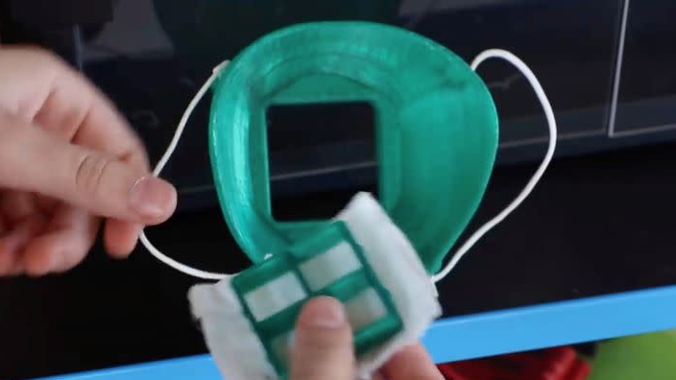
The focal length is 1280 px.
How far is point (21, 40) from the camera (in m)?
0.505
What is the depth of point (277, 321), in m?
0.431
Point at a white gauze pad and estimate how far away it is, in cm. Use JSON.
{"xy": [361, 308], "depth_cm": 42.5}
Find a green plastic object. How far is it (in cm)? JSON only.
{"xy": [405, 128], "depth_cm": 49.7}
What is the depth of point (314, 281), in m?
0.433
